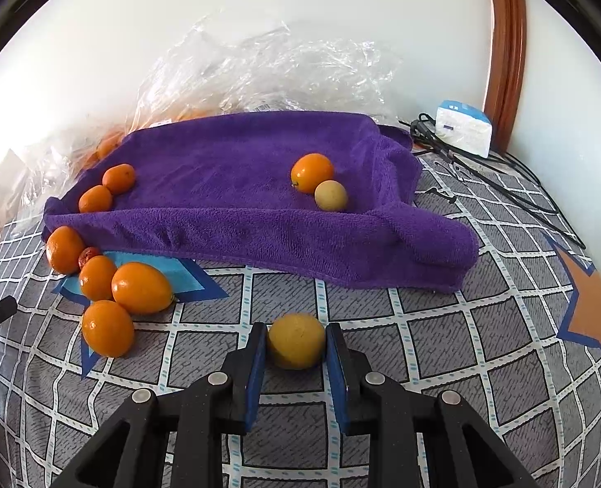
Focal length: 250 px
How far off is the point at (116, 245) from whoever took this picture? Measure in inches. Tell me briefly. The z-distance from the camera to the point at (116, 245) is 6.4 inches.
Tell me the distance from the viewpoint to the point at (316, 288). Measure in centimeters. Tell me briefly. The z-distance from the camera to the point at (316, 288) is 14.4 centimeters.
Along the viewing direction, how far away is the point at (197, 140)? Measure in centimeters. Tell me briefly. The distance from the camera to the point at (197, 140) is 29.8 centimeters.
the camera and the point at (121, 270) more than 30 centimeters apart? no
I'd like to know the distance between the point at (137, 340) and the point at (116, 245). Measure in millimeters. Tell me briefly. The point at (116, 245) lies at a distance from the point at (137, 340) of about 87 millimeters.
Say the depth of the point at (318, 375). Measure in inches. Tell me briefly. The point at (318, 375) lies at roughly 4.2 inches from the camera.
